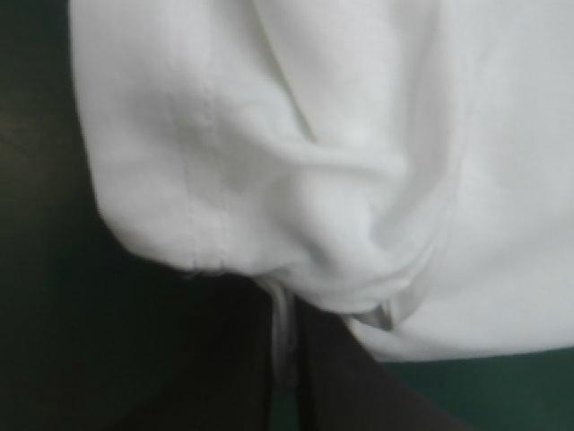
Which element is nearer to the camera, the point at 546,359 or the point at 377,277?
the point at 377,277

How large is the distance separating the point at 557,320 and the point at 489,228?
3.5cm

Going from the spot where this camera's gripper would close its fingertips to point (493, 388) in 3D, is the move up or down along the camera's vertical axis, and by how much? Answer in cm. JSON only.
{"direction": "down", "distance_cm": 2.6}

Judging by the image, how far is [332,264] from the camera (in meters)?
0.090

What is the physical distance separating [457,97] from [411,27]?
17 mm

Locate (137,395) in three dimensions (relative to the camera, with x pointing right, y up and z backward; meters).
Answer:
(-0.037, -0.052, -0.114)

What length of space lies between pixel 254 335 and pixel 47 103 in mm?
64

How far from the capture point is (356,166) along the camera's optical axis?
89mm

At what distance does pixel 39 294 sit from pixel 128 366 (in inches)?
1.09

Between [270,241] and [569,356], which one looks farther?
[569,356]

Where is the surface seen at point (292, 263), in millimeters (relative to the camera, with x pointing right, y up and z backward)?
(2, -14, -90)

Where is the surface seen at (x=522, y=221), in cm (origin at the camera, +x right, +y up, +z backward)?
(5.6, -0.7, -10.4)

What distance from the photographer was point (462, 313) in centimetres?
10.9

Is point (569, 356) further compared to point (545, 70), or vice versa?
point (569, 356)

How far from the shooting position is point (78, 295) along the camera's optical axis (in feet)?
0.344

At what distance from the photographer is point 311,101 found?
8.7 cm

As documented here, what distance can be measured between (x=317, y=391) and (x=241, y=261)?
0.101 ft

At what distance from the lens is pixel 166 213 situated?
8.9 cm

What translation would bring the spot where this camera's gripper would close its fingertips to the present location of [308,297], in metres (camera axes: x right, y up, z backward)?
(0.004, 0.010, 0.027)

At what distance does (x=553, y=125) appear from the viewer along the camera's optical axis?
0.324 feet

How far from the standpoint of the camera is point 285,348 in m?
0.097

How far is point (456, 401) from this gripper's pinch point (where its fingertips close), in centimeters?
5.9

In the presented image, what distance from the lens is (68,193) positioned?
0.098 m

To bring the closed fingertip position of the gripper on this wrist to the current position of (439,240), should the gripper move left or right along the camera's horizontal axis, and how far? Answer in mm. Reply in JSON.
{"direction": "right", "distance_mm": 33}

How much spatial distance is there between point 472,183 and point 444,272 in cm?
2.2
